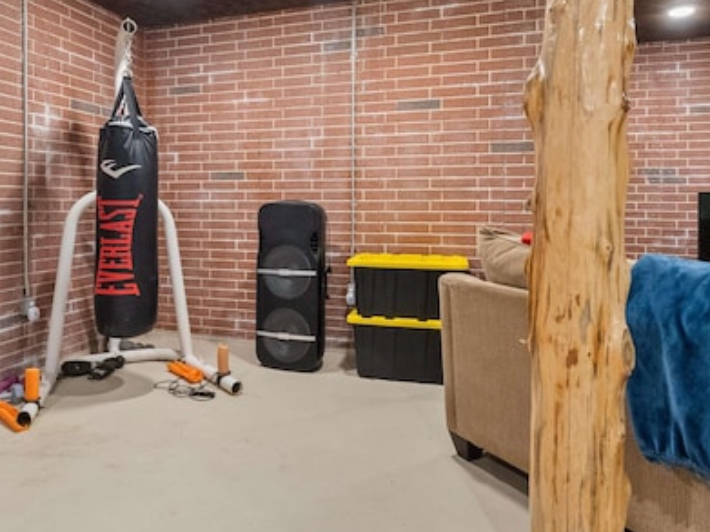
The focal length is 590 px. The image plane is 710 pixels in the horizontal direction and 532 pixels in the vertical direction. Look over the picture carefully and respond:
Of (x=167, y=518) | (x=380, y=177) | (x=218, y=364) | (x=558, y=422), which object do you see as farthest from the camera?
(x=380, y=177)

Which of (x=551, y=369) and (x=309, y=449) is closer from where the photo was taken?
(x=551, y=369)

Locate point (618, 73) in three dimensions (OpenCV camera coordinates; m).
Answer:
(0.64, -0.47, 1.47)

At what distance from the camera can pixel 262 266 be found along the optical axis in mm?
3780

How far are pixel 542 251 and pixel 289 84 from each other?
301 centimetres

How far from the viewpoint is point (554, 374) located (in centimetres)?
159

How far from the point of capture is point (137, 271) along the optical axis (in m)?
2.95

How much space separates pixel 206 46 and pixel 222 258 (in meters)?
1.62

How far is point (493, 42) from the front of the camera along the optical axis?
3777mm

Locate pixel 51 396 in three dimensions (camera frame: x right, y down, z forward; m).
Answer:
(-1.64, 0.70, 3.11)

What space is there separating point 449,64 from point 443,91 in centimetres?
18

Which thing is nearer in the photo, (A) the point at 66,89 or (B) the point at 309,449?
(B) the point at 309,449

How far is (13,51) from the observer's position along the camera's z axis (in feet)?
10.4

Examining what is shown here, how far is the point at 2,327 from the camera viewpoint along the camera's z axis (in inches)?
127

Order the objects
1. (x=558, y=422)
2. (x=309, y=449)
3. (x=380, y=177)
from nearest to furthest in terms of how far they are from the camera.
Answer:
(x=558, y=422) → (x=309, y=449) → (x=380, y=177)

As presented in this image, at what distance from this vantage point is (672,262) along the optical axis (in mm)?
1739

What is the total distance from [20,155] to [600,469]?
3.31 meters

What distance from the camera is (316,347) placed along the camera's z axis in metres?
3.76

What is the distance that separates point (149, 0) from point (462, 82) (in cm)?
219

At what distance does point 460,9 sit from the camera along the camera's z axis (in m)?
3.81

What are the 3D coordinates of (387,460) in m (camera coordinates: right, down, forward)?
(0.12, 0.79, 2.52)

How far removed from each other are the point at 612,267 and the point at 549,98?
1.48 ft
